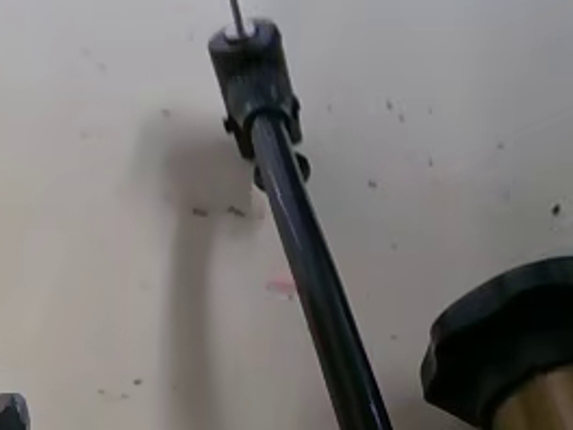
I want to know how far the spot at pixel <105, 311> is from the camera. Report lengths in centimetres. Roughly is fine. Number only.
17
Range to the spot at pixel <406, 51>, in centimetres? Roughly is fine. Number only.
24
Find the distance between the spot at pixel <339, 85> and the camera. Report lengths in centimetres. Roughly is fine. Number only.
23
